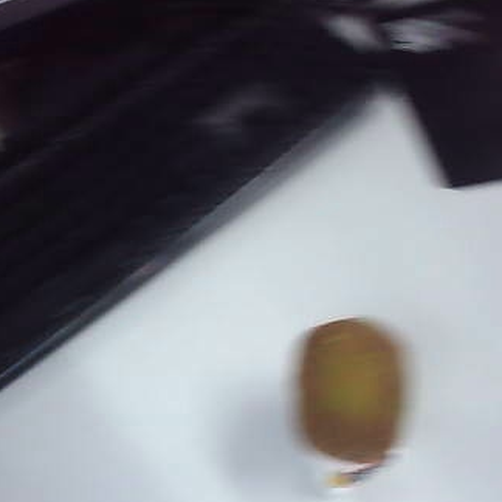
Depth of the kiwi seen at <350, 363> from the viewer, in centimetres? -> 31.8 cm
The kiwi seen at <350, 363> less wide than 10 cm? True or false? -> true
